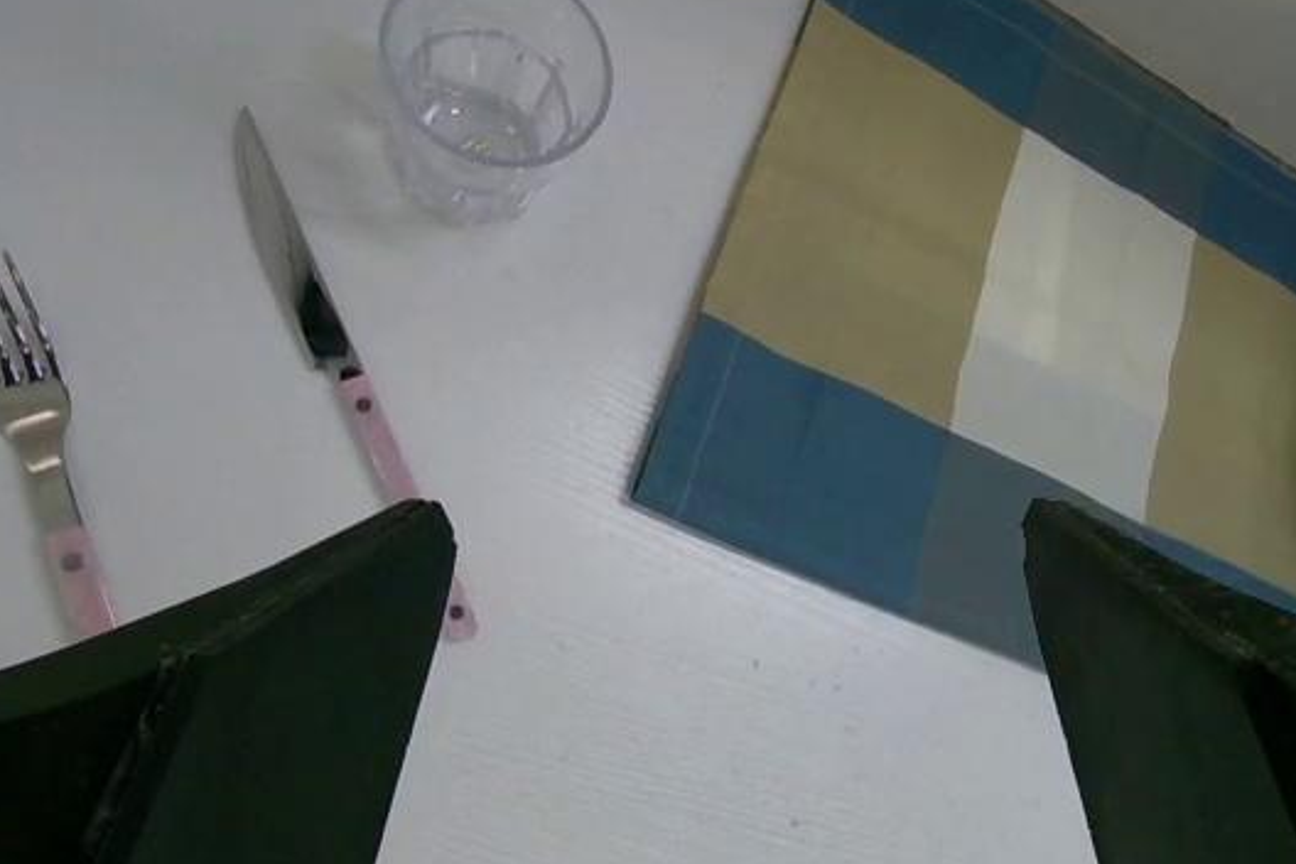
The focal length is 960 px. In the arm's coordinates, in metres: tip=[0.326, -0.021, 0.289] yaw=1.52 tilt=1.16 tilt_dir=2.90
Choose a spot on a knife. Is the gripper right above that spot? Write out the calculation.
Knife: at (271, 217)
Going straight down, the gripper lands at: (494, 594)
Offset right in the image ≈ -0.099 m
Offset up in the image ≈ 0.149 m
Image right, in the arm's axes = (cos(yaw), sin(yaw)) = (cos(1.52), sin(1.52)) = (0.051, 0.999)
Image up, in the arm's axes = (-sin(yaw), cos(yaw)) = (-0.999, 0.051)
Move = offset right × image right + offset up × image up = -0.099 × (0.051, 0.999) + 0.149 × (-0.999, 0.051) = (-0.154, -0.091) m
Target = tip + move = (0.326, -0.021) + (-0.154, -0.091) = (0.172, -0.112) m
Length of the move = √((-0.154)² + (-0.091)²) = 0.179 m
Lined up (within 0.02 m)? 0.179 ≥ 0.02, so no
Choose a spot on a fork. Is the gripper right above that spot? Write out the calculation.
Fork: at (25, 393)
Going straight down, the gripper lands at: (494, 594)
Offset right in the image ≈ -0.171 m
Offset up in the image ≈ 0.069 m
Image right, in the arm's axes = (cos(yaw), sin(yaw)) = (cos(1.52), sin(1.52)) = (0.051, 0.999)
Image up, in the arm's axes = (-sin(yaw), cos(yaw)) = (-0.999, 0.051)
Move = offset right × image right + offset up × image up = -0.171 × (0.051, 0.999) + 0.069 × (-0.999, 0.051) = (-0.078, -0.167) m
Target = tip + move = (0.326, -0.021) + (-0.078, -0.167) = (0.248, -0.188) m
Length of the move = √((-0.078)² + (-0.167)²) = 0.184 m
Lined up (within 0.02 m)? 0.184 ≥ 0.02, so no
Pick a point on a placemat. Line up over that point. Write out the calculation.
Placemat: at (1014, 278)
Going straight down, the gripper lands at: (494, 594)
Offset right in the image ≈ 0.268 m
Offset up in the image ≈ 0.175 m
Image right, in the arm's axes = (cos(yaw), sin(yaw)) = (cos(1.52), sin(1.52)) = (0.051, 0.999)
Image up, in the arm's axes = (-sin(yaw), cos(yaw)) = (-0.999, 0.051)
Move = offset right × image right + offset up × image up = 0.268 × (0.051, 0.999) + 0.175 × (-0.999, 0.051) = (-0.161, 0.277) m
Target = tip + move = (0.326, -0.021) + (-0.161, 0.277) = (0.165, 0.256) m
Length of the move = √((-0.161)² + 0.277²) = 0.320 m
Lined up already (within 0.02 m)? 0.320 ≥ 0.02, so no
